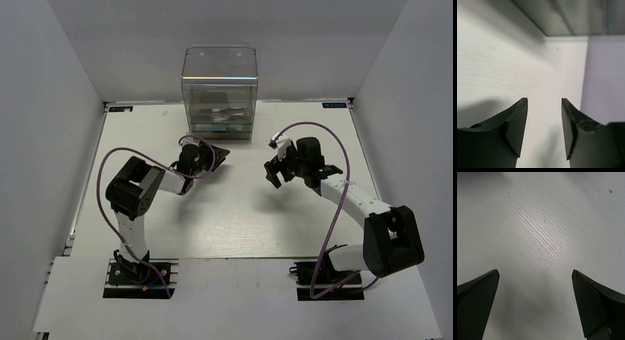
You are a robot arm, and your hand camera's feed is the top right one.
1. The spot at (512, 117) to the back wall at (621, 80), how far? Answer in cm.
Around 67.6 cm, point to point.
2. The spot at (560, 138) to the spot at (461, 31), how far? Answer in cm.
Around 38.4 cm, point to point.
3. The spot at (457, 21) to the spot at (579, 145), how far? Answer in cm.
Around 13.4 cm, point to point.
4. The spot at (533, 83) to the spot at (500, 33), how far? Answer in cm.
Around 10.4 cm, point to point.
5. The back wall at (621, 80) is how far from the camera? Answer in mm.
Close to 635 mm.
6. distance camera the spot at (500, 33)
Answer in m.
Close to 0.164 m.
